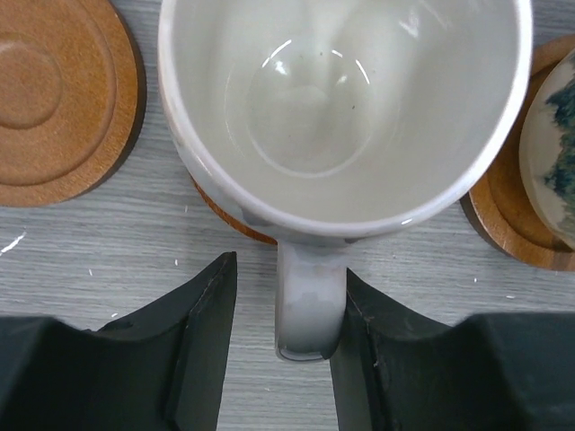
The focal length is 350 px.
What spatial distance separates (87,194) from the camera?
0.168 m

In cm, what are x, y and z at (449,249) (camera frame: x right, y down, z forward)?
(8.5, 1.5, 17.8)

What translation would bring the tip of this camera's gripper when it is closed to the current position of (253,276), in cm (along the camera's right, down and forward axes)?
(-1.2, 1.0, 2.7)

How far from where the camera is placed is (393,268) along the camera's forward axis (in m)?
0.179

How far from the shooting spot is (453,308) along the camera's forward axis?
18.3cm

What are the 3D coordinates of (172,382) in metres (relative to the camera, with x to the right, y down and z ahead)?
(-0.020, 0.030, 0.065)

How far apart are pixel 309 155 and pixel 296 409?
0.444 ft

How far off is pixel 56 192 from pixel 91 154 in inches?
0.91

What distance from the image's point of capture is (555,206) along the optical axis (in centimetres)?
12.4

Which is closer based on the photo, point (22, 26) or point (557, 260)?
point (22, 26)

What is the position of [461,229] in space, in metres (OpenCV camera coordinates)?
(0.090, 0.005, 0.177)

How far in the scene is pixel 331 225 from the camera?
0.076 metres

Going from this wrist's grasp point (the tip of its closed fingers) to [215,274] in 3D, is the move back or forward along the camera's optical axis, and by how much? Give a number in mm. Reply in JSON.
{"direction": "back", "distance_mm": 34}

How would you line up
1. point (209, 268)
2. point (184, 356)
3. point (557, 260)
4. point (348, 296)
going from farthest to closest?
point (557, 260)
point (209, 268)
point (348, 296)
point (184, 356)

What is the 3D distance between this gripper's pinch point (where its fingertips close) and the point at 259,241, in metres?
0.027

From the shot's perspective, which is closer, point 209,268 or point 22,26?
point 209,268

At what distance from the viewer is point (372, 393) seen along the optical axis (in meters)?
0.065

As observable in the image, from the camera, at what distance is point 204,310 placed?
0.089 meters

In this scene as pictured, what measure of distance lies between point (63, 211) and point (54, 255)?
23mm

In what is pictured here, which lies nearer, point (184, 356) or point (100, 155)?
point (184, 356)

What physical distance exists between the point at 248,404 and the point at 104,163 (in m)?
0.141

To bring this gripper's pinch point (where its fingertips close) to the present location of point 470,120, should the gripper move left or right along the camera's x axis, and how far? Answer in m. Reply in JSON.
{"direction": "right", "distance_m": 0.049}

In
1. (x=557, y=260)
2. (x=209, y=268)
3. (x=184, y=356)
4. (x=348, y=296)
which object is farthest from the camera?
(x=557, y=260)

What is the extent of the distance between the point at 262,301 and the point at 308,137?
8.5 cm

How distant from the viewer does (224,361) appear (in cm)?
11.9

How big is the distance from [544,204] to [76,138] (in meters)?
0.193

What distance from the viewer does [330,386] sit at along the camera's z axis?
0.187m
